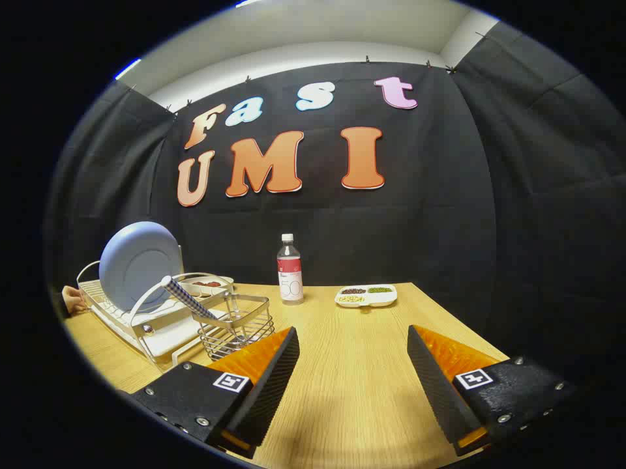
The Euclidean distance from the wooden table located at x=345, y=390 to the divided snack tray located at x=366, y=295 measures 34.0 cm.
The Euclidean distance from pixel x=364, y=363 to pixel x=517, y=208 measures 71.8 cm.
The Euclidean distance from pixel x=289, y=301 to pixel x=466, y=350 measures 45.5 cm.
